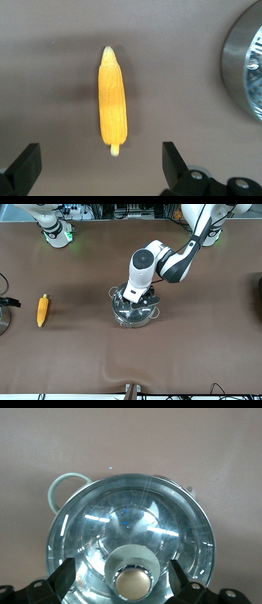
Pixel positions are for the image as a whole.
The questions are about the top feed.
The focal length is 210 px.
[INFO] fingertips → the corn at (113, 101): 0.188 m
